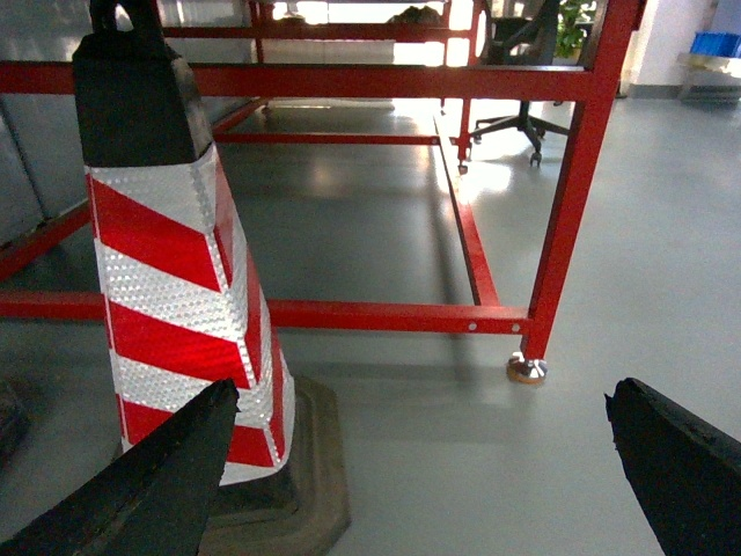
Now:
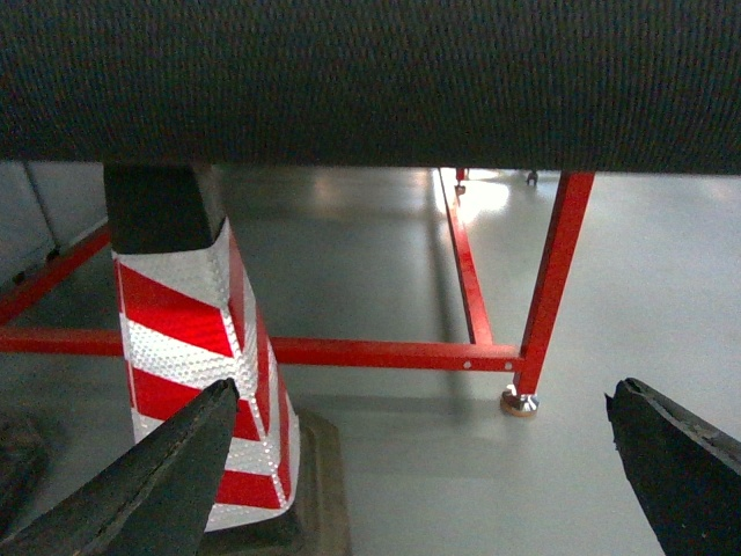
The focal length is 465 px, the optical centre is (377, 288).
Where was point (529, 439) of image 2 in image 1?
[537, 406]
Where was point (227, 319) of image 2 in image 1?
[213, 247]
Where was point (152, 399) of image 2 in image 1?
[131, 337]
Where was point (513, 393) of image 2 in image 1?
[520, 359]
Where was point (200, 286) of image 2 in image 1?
[183, 207]
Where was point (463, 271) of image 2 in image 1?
[467, 239]
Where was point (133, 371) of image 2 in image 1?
[110, 305]
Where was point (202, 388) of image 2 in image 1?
[185, 326]
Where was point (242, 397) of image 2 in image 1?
[230, 339]
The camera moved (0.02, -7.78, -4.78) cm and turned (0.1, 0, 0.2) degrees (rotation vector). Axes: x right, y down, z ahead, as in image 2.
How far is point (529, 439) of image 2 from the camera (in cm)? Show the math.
Same point in image 1: (537, 406)
Lens distortion: small
With the camera's turn undone = (537, 406) rotated by (-0.1, 0, -0.2) degrees = (537, 406)
Shift in y = 406 − 439 = -33 px
Pixels from centre = 406 − 288 = 118 px
Depth = (focal length × move down − pixels from centre × move ahead) / shift = (465 × (-7.78) − 118 × (-4.78)) / (-33) = (-3617.7 − (-564.04)) / (-33) = -3053.66 / (-33) = 92.5 cm
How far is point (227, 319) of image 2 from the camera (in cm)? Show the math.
Same point in image 1: (213, 247)
Lens distortion: small
With the camera's turn undone = (213, 247) rotated by (-0.1, 0, -0.2) degrees = (213, 248)
Shift in y = 248 − 319 = -71 px
Pixels from centre = 248 − 288 = -40 px
Depth = (focal length × move down − pixels from centre × move ahead) / shift = (465 × (-7.78) − (-40) × (-4.78)) / (-71) = (-3617.7 − 191.2) / (-71) = -3808.9 / (-71) = 53.6 cm
